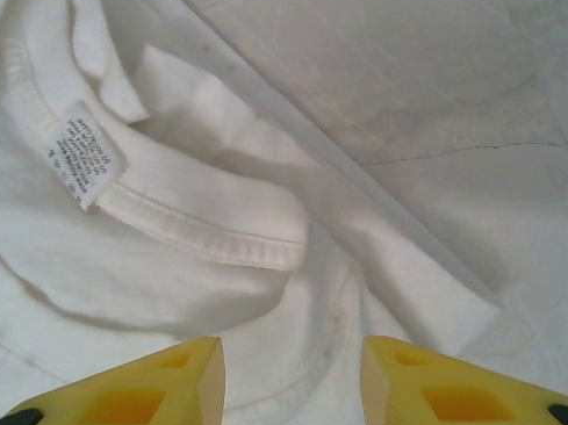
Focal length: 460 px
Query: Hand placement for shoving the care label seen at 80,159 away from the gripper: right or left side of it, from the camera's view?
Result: Right.
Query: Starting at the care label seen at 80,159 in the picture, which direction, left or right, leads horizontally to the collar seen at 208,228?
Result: Right.
